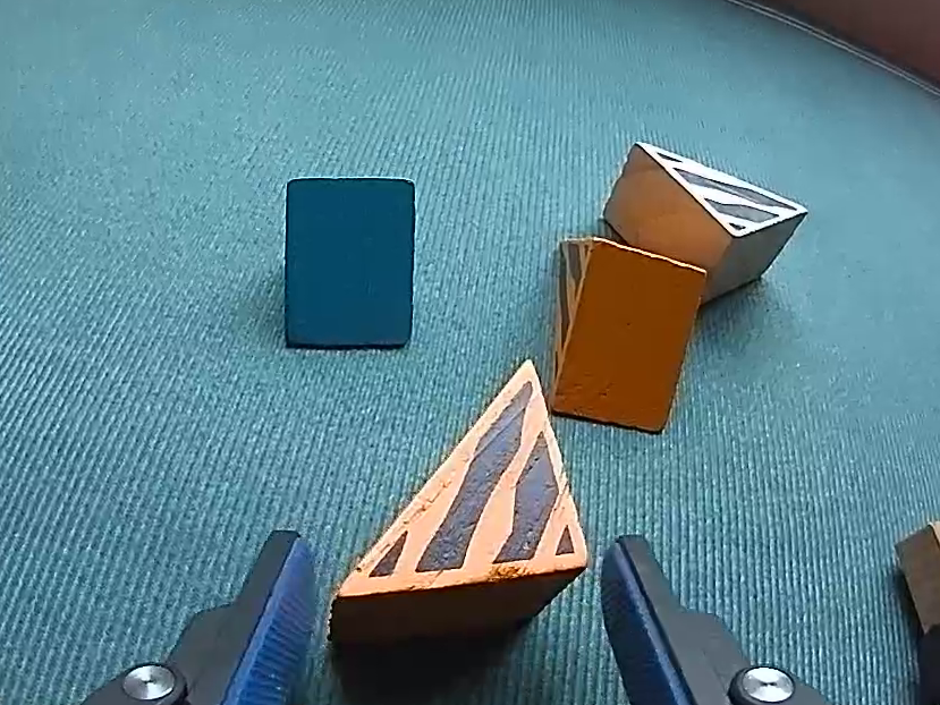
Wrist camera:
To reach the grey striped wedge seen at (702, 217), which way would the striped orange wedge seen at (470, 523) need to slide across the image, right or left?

right

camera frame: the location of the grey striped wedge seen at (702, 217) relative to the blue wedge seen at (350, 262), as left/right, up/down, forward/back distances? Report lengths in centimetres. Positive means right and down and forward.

[+9.0, -1.6, +1.9]

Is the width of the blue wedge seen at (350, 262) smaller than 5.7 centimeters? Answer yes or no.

yes

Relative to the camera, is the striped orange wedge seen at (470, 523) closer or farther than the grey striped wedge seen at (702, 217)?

closer

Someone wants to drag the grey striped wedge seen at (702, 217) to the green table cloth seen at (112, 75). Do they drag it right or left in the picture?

left

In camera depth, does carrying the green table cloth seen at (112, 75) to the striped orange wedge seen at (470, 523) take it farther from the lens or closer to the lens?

closer

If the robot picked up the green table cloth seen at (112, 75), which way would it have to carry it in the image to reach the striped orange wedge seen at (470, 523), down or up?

down

